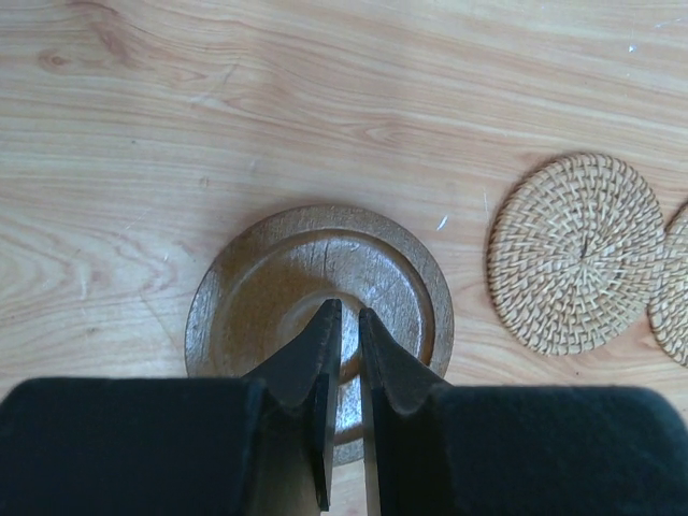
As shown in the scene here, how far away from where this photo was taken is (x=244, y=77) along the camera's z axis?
0.155 m

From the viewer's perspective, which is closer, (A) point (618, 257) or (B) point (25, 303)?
(B) point (25, 303)

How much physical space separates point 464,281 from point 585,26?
0.128 m

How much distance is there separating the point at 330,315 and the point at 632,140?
181 millimetres

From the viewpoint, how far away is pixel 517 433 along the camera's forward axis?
1.24 inches

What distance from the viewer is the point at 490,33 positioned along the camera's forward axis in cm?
17.7

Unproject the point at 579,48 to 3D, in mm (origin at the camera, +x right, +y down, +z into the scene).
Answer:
(105, -97, 189)

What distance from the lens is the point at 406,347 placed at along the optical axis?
0.181 meters

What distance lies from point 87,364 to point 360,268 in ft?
0.359

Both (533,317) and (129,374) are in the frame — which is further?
(533,317)

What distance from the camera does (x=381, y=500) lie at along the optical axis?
0.071 meters

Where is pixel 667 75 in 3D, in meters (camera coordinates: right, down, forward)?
(0.156, -0.091, 0.204)

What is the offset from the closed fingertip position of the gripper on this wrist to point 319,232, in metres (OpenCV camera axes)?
(-0.011, -0.030, 0.015)

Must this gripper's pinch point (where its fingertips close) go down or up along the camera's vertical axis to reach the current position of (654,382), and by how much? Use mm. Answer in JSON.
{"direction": "down", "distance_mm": 49}

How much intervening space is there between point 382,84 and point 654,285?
176 mm

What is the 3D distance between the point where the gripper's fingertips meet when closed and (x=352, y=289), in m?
0.023

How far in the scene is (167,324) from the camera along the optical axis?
160mm

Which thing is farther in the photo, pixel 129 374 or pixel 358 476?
pixel 358 476

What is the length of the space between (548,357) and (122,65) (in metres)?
0.224

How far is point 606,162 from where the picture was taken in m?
0.202

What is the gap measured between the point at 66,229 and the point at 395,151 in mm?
127

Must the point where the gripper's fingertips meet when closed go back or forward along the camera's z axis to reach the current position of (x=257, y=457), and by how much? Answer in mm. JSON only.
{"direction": "back", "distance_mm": 109}

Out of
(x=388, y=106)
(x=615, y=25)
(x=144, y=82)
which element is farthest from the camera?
(x=615, y=25)

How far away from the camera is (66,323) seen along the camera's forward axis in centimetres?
15.1

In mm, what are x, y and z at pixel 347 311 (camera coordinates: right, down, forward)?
(-1, 20, 172)

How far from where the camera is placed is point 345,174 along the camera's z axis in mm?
170

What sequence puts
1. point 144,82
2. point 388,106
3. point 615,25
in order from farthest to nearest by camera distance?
point 615,25
point 388,106
point 144,82
